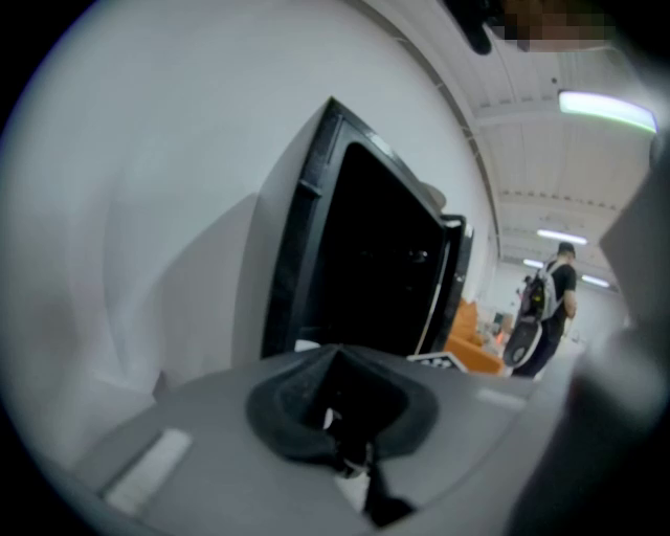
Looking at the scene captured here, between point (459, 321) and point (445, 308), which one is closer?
point (445, 308)

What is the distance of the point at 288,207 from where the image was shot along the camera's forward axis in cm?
11.9

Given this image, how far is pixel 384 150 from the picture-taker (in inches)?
6.44

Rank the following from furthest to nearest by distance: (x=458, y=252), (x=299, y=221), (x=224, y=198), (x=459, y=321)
(x=459, y=321)
(x=224, y=198)
(x=458, y=252)
(x=299, y=221)

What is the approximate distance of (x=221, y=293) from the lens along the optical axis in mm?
395

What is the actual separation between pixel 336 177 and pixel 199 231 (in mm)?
422

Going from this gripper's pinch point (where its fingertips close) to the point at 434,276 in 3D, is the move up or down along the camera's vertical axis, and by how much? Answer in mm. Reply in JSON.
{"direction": "up", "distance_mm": 33}

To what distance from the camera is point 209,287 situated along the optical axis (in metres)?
0.375

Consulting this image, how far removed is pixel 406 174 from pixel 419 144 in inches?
37.38

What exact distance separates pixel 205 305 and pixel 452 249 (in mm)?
674

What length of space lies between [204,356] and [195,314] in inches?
5.91

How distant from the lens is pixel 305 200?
12.3 cm

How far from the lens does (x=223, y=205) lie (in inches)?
14.25

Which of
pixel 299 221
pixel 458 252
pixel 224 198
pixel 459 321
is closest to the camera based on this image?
pixel 299 221

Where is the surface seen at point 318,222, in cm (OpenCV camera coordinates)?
(-1.6, -4.0, 13.4)

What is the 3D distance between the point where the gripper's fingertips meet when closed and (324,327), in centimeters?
47.8

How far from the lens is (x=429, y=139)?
0.830 m

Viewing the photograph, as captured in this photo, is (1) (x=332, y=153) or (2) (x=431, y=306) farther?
(2) (x=431, y=306)

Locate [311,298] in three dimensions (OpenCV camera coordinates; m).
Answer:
(-0.083, 0.101, 0.508)

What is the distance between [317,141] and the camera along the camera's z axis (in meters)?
0.117

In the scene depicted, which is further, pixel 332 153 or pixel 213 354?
pixel 213 354

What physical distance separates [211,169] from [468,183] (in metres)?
2.236

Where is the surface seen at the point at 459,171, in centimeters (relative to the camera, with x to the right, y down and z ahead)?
(119.9, -95.5, 117.0)

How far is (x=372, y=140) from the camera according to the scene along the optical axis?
15.0cm

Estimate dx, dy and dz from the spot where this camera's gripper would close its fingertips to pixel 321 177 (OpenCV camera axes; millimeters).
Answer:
(-21, -133, 16)

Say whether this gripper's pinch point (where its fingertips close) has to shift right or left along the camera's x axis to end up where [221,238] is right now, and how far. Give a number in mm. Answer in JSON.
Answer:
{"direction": "left", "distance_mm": 326}

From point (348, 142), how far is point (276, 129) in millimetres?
445
